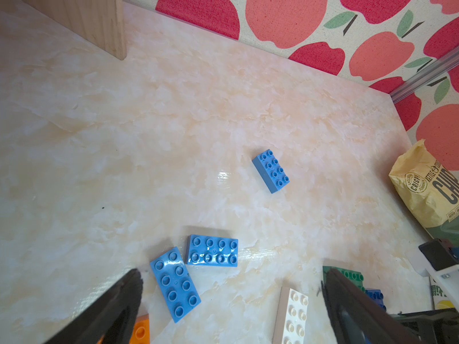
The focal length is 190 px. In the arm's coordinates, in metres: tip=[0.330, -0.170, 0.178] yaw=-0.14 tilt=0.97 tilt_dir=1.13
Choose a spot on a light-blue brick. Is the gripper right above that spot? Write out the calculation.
Light-blue brick: pixel (175, 284)
Spot straight below the gripper: (183, 270)
Gap right in the picture ≈ -0.007 m
Gap up in the picture ≈ -0.013 m
Picture right, in the arm's axes = (cos(yaw), sin(yaw)) = (cos(-0.14), sin(-0.14)) = (0.990, -0.140)
Picture up, in the arm's axes = (-sin(yaw), cos(yaw)) = (0.140, 0.990)
Move = gap right × picture right + gap up × picture up = -0.007 × (0.990, -0.140) + (-0.013) × (0.140, 0.990) = (-0.009, -0.012) m
Target = tip + move = (0.330, -0.170) + (-0.009, -0.012) = (0.321, -0.182) m
Length of the move = √((-0.009)² + (-0.012)²) = 0.015 m
Lined up (within 0.02 m)? 0.015 < 0.02, so yes
